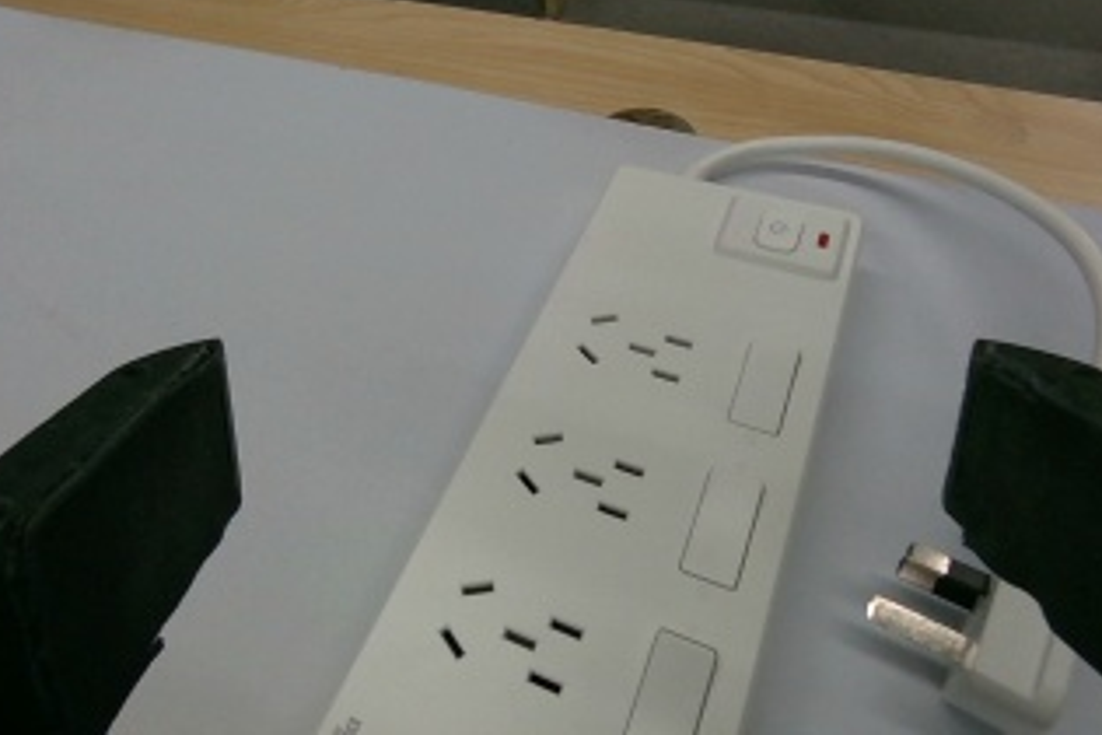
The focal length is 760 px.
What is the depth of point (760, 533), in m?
0.185
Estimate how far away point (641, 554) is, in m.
0.184
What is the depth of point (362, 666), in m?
0.174
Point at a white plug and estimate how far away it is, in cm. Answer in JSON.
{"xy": [1009, 659], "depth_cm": 15.5}
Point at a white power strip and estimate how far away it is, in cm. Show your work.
Location: (575, 614)
Edges: (473, 445), (788, 524)
Apparent size = sqrt((788 - 473)^2 + (524 - 445)^2) = 325 px
True size: about 8.3 cm
Distance from the camera = focal length * true size / apparent size = 760 * 8.3 / 325 = 19.4 cm
